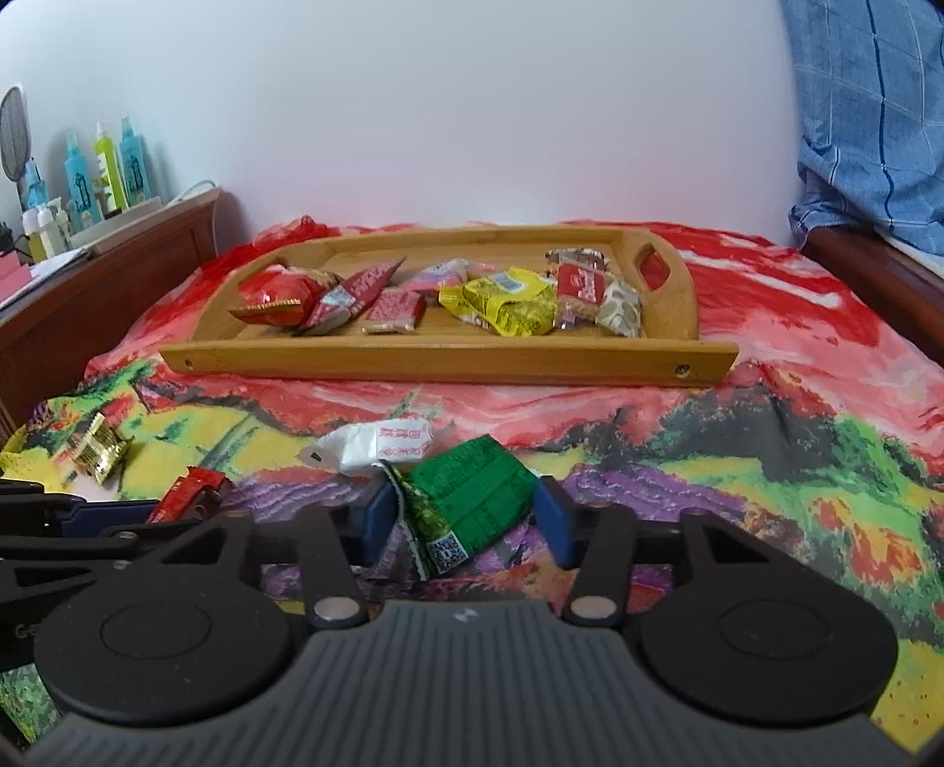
how far apart the white packet @ 383,442 and the crumpled green packet @ 466,495
Give it in centimeters. Round it.
4 cm

closest to cam between the crumpled green packet @ 466,495 and the white packet @ 383,442?
The crumpled green packet

Give me the range from the camera to the colourful bedspread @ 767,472. Give it in centimeters. Round it.
17 cm

Would the white packet @ 383,442 go between two walls 4.1 cm apart?
Yep

